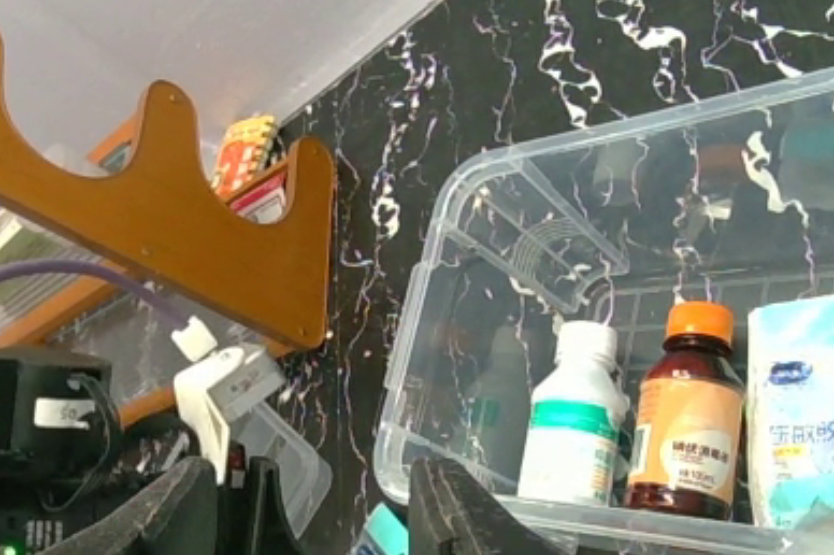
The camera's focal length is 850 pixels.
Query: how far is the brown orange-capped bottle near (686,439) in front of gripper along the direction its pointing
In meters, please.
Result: 0.121m
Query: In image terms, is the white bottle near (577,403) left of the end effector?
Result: no
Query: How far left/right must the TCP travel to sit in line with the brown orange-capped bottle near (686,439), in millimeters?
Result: 149mm right
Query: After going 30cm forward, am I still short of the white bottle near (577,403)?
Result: no
